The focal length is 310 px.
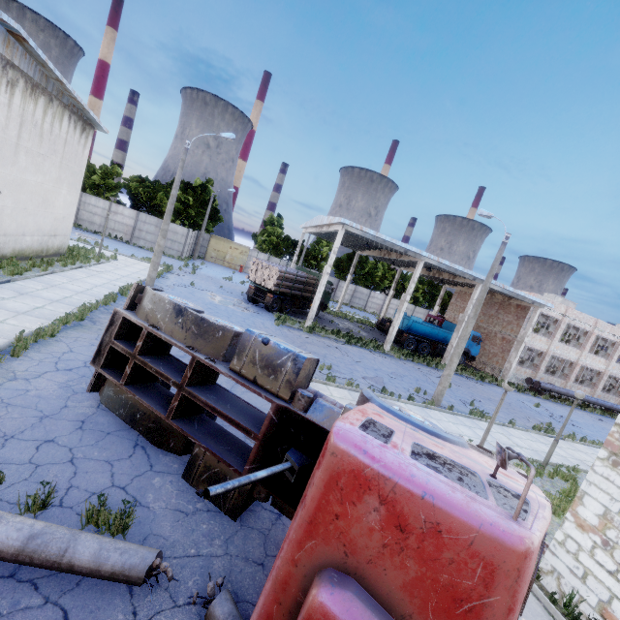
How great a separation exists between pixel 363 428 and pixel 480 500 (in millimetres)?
1605

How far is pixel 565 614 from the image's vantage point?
5887 mm

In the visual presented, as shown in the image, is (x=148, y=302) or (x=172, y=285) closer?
(x=148, y=302)

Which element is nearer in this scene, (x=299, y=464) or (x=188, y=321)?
(x=299, y=464)

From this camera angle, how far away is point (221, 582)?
4273mm

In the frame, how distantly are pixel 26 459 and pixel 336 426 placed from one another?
18.5 feet

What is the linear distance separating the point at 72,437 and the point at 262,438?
3837 mm

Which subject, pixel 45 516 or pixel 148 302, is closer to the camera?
pixel 45 516

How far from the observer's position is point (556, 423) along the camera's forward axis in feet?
68.5

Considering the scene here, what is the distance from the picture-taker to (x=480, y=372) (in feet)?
98.1

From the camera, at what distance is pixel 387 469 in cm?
262

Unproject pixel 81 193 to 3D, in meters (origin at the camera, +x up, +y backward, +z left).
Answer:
(12.39, -32.91, 24.22)

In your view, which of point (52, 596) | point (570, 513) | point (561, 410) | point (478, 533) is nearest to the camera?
point (478, 533)

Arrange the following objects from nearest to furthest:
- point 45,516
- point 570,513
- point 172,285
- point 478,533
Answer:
point 478,533, point 45,516, point 570,513, point 172,285

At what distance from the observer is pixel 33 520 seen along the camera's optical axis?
13.1 ft

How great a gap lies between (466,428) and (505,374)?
1883 cm

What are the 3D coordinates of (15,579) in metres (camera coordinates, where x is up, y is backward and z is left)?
(-3.19, -3.66, 3.48)

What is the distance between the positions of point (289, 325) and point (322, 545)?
1913cm

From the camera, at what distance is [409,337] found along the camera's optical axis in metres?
28.3

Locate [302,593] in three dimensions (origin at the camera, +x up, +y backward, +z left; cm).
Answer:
(-246, -269, 6)

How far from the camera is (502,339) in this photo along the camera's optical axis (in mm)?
31234

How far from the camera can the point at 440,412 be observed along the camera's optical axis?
1495 centimetres

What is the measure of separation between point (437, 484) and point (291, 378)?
321 centimetres
